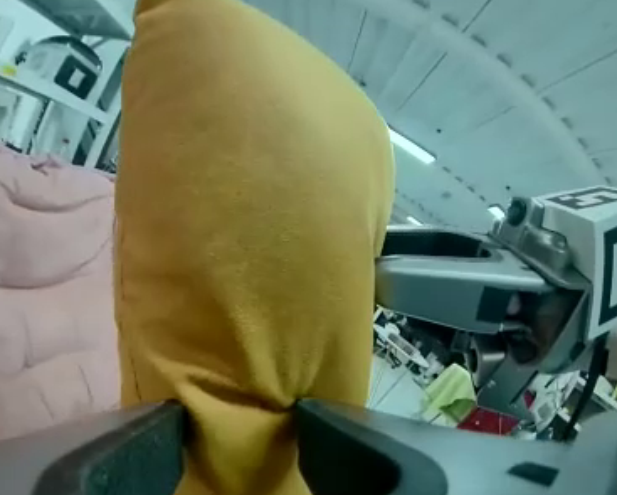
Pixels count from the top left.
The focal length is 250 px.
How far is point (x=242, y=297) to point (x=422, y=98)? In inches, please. 137.0 in
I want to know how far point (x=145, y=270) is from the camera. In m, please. 0.079 m
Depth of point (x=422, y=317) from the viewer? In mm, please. 126 mm
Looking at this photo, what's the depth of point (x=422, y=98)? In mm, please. 2768 mm
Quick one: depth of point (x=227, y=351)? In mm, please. 80 mm
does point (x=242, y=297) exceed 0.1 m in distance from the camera No
